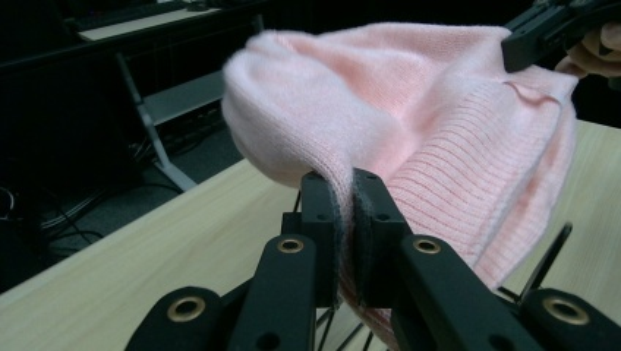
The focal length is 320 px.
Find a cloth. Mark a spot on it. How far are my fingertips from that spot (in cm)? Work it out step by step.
Where the fingertips would meet: pixel (339, 193), depth ≈ 11.2 cm
Cloth: pixel (391, 98), depth ≈ 19.5 cm
Forward = object depth - fingertip depth = 19.5 - 11.2 = 8.3 cm
Right of the fingertips ≈ 4.0 cm
Down from the fingertips ≈ -5.4 cm
Distance = √(forward² + right² + down²) = √(8.3² + 4.0² + (-5.4)²) = 10.7 cm
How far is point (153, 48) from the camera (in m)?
1.405
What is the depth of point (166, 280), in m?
0.351
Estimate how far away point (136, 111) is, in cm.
148.9
